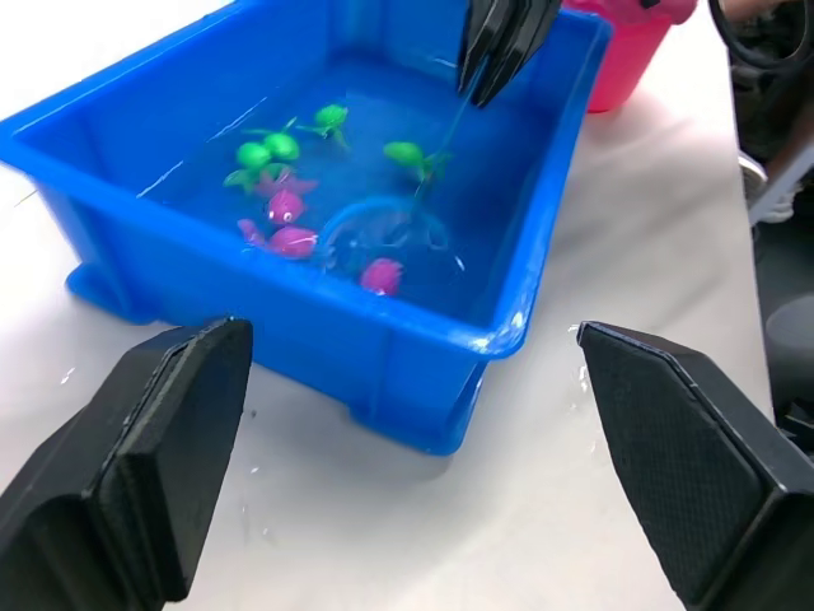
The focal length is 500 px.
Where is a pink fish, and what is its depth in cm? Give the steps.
Location: (383, 274)
Edge pixels: (366, 271), (399, 282)
Span in pixels = √((399 − 366)² + (282 − 271)²) = 35 px
True span ≈ 1.6 cm
Depth = focal length × true span / span in pixels = 500 × 1.6 / 35 = 22.9 cm
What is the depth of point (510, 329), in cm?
14.6
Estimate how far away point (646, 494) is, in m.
0.08
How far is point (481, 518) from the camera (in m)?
0.19
